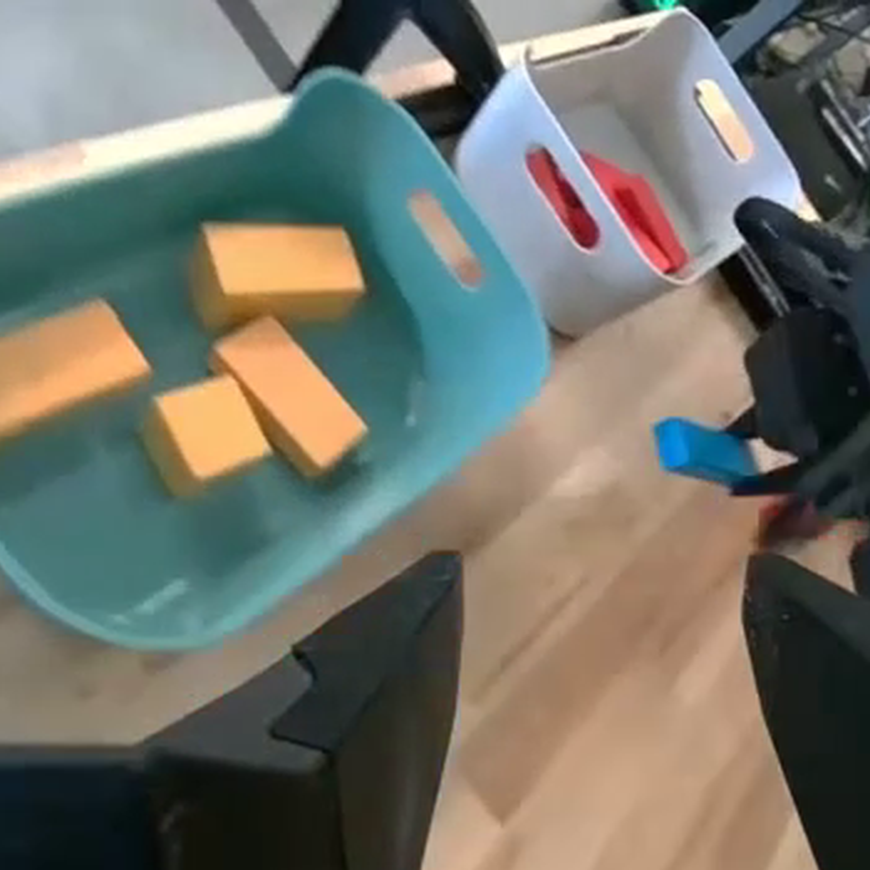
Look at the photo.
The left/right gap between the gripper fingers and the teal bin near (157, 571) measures one hundred forty-six millimetres left.
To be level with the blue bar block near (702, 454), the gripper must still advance two hundred forty-six millimetres.
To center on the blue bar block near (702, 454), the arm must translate right.
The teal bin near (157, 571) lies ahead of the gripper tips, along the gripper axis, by one hundred fifty millimetres.
